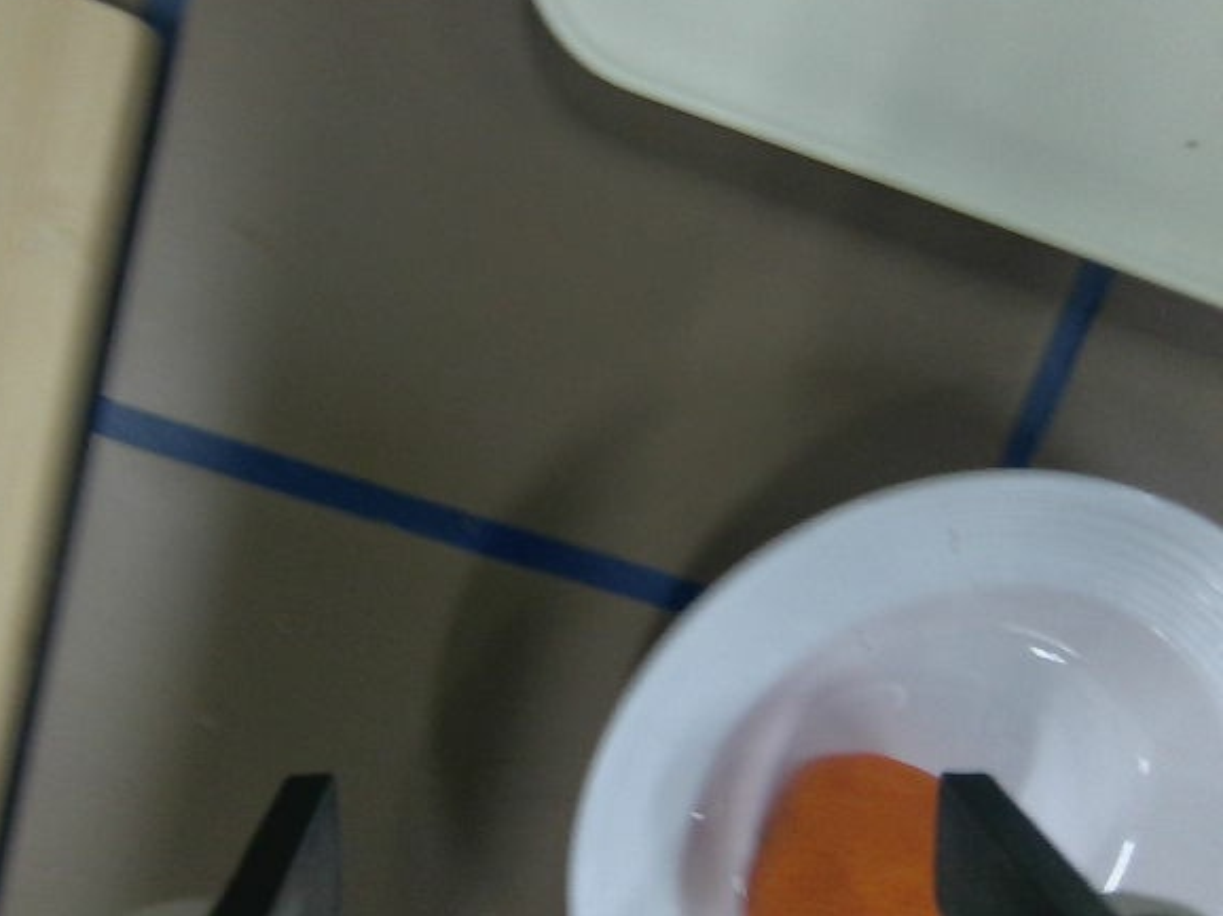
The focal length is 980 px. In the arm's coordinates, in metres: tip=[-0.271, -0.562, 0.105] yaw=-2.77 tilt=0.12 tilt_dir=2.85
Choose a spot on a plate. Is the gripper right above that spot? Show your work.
Plate: at (1014, 625)
Going straight down, the gripper lands at: (563, 590)
Error right in the picture ≈ 0.119 m
Error up in the picture ≈ -0.010 m
Picture right, in the arm's axes = (cos(yaw), sin(yaw)) = (cos(-2.77), sin(-2.77)) = (-0.932, -0.363)
Picture up, in the arm's axes = (-sin(yaw), cos(yaw)) = (0.363, -0.932)
Move = error right · picture right + error up · picture up = 0.119 · (-0.932, -0.363) + (-0.010) · (0.363, -0.932) = (-0.115, -0.034) m
Target = tip + move = (-0.271, -0.562) + (-0.115, -0.034) = (-0.386, -0.596) m
Distance to move = √((-0.115)² + (-0.034)²) = 0.120 m
Lined up (within 0.02 m)? 0.120 ≥ 0.02, so no
